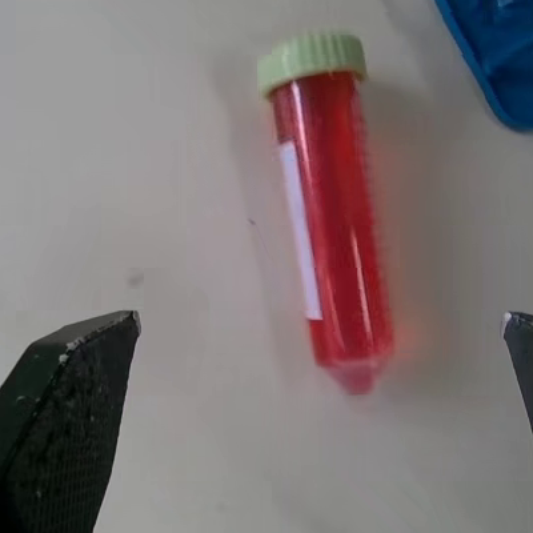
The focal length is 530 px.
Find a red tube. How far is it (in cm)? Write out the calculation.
Position in the image: (331, 223)
Opposite edges: (307, 34), (344, 386)
Span in pixels = sqrt((344 - 307)^2 + (386 - 34)^2) = 354 px
Actual span ≈ 11.4 cm
Depth = focal length * actual span / span in pixels = 530 * 11.4 / 354 = 17.1 cm
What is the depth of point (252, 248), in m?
0.18
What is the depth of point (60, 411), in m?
0.07
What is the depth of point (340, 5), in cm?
18.2
